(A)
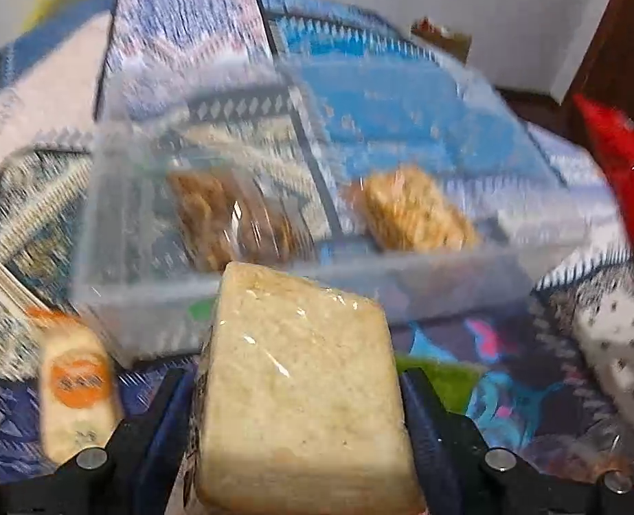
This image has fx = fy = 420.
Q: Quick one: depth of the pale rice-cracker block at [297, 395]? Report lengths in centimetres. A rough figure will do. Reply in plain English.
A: Measured from the camera, the pale rice-cracker block at [297, 395] is 10 centimeters away.
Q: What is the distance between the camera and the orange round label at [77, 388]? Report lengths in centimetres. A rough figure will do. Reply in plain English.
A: The range from the camera to the orange round label at [77, 388] is 16 centimeters.
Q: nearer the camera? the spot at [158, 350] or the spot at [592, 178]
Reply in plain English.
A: Depth-wise, of the spot at [158, 350] and the spot at [592, 178], the nearer is the spot at [158, 350].
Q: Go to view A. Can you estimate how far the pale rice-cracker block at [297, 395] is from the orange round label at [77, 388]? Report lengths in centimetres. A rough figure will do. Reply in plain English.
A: The pale rice-cracker block at [297, 395] lies at a distance from the orange round label at [77, 388] of about 12 centimeters.
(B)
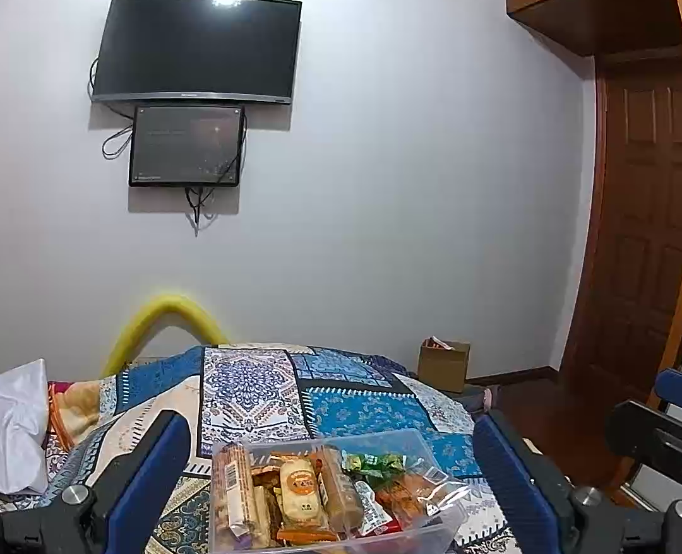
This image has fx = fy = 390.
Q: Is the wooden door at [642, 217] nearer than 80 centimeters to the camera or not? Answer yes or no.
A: no
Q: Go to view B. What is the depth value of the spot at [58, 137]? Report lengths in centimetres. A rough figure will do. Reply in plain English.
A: The distance from the camera to the spot at [58, 137] is 108 centimeters.
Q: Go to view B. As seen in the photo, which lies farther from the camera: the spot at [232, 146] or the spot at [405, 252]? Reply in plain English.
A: Of the spot at [232, 146] and the spot at [405, 252], the camera is farther from the spot at [405, 252].
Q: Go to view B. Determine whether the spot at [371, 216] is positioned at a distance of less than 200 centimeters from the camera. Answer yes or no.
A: yes
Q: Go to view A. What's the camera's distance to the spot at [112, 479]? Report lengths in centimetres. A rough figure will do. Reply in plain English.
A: Along the camera's viewing axis, the spot at [112, 479] is 7 centimeters out.
